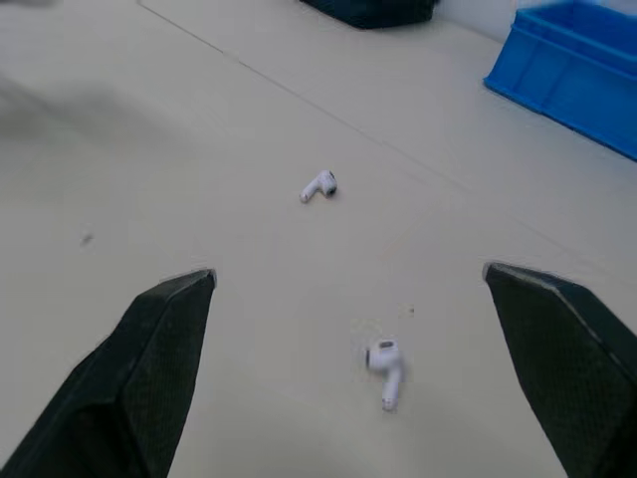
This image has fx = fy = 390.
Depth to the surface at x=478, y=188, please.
~31.4 cm

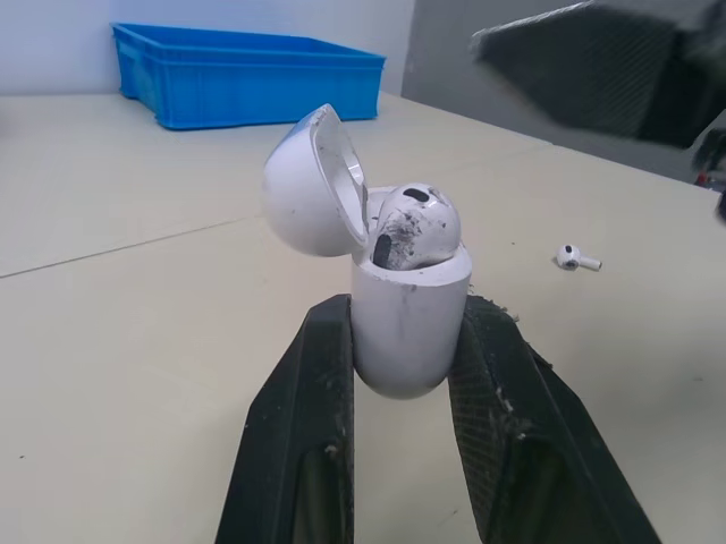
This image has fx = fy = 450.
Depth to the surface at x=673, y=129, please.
~10.8 cm

